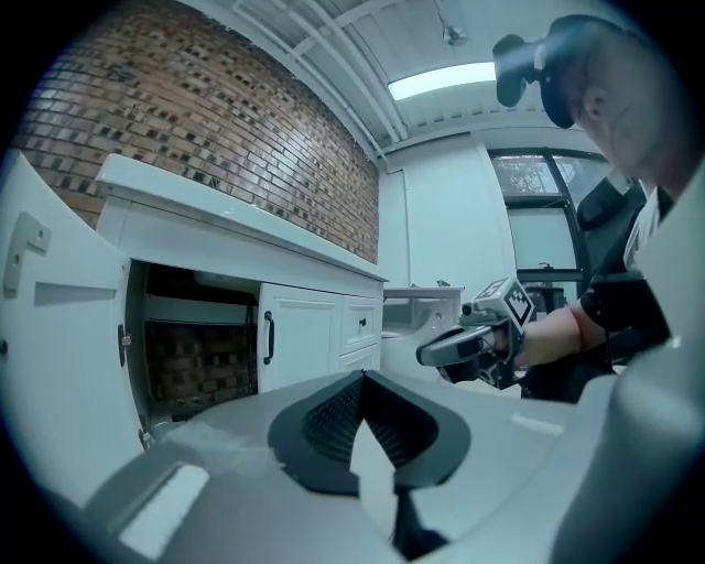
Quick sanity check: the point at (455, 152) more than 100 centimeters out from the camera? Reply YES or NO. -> YES
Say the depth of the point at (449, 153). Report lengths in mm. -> I'd say 1554 millimeters.
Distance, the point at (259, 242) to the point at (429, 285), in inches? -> That's roughly 60.4 inches.
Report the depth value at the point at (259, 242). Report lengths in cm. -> About 34.6 centimeters from the camera.
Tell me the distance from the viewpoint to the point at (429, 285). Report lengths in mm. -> The camera is 1551 millimeters from the point at (429, 285).
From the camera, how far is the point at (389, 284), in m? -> I'd estimate 1.769 meters.
